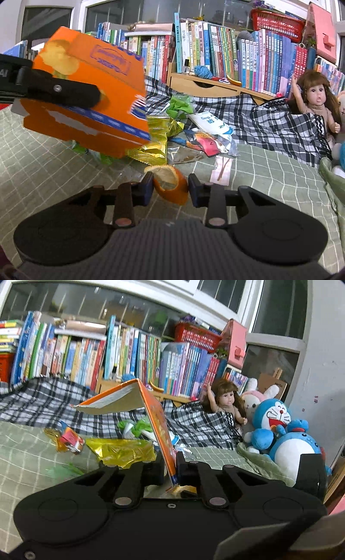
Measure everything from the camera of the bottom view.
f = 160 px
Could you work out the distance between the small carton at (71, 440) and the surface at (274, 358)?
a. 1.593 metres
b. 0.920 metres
b.
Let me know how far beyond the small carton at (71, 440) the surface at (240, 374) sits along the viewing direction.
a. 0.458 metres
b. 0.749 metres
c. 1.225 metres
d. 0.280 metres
a.
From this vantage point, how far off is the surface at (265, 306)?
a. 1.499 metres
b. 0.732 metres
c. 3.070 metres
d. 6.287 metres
b.
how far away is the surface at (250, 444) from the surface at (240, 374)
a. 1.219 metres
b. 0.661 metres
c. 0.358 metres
c.
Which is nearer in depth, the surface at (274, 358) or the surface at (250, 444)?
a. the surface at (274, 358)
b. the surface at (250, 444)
b.
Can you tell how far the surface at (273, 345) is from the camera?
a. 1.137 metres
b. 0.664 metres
b.
